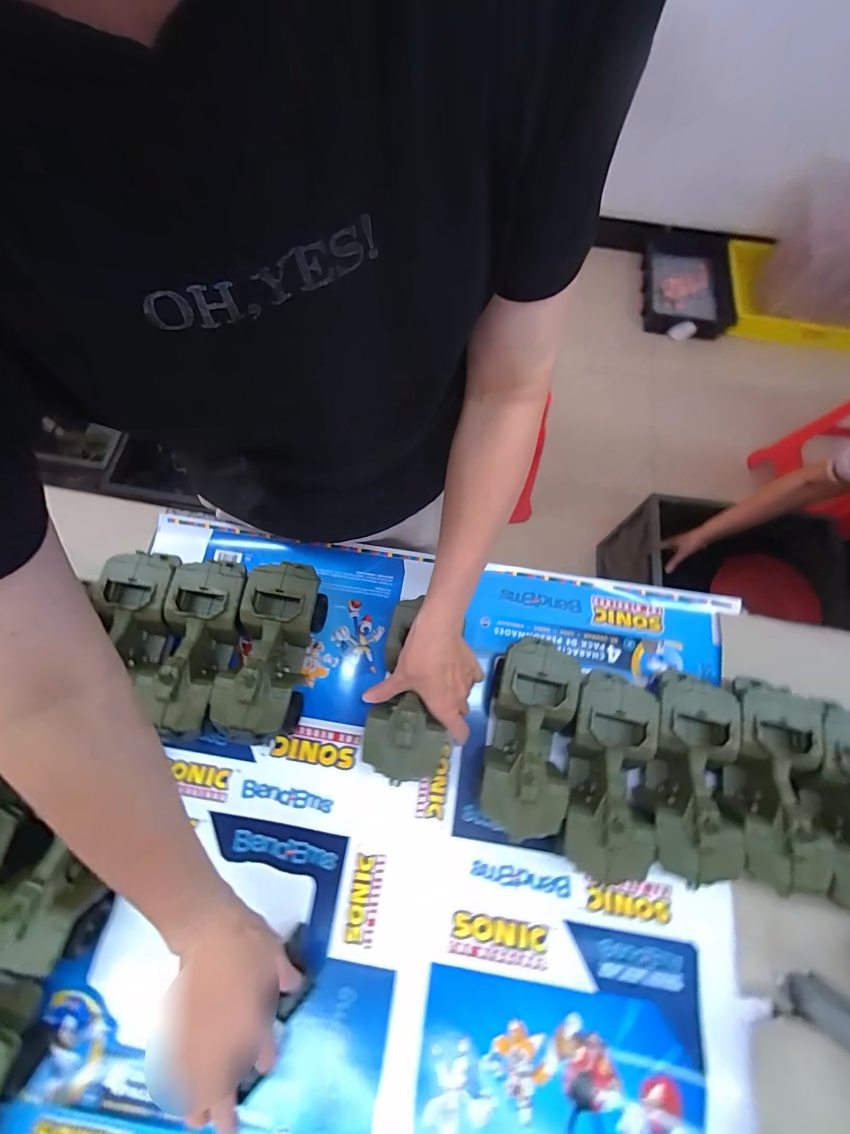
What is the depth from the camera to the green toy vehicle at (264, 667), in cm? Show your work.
Opposite edges: (292, 562), (246, 742)
Physical size parallel to the image plane ≈ 20.5 cm
Apparent size = sqrt((292 - 246)^2 + (742 - 562)^2) = 186 px
Focal length ≈ 420 px
Depth = focal length * physical size / apparent size = 420 * 20.5 / 186 = 46.3 cm
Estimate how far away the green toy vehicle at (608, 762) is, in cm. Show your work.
Opposite edges: (613, 674), (608, 884)
Physical size parallel to the image plane ≈ 21.3 cm
Apparent size = sqrt((613 - 608)^2 + (884 - 674)^2) = 210 px
Depth = focal length * physical size / apparent size = 420 * 21.3 / 210 = 42.6 cm
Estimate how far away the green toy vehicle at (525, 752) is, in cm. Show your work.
Opposite edges: (540, 639), (519, 843)
Physical size parallel to the image plane ≈ 21.4 cm
Apparent size = sqrt((540 - 519)^2 + (843 - 639)^2) = 205 px
Depth = focal length * physical size / apparent size = 420 * 21.4 / 205 = 43.8 cm
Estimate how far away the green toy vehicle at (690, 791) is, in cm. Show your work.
Opposite edges: (689, 675), (694, 887)
Physical size parallel to the image plane ≈ 21.4 cm
Apparent size = sqrt((694 - 689)^2 + (887 - 675)^2) = 212 px
Depth = focal length * physical size / apparent size = 420 * 21.4 / 212 = 42.4 cm
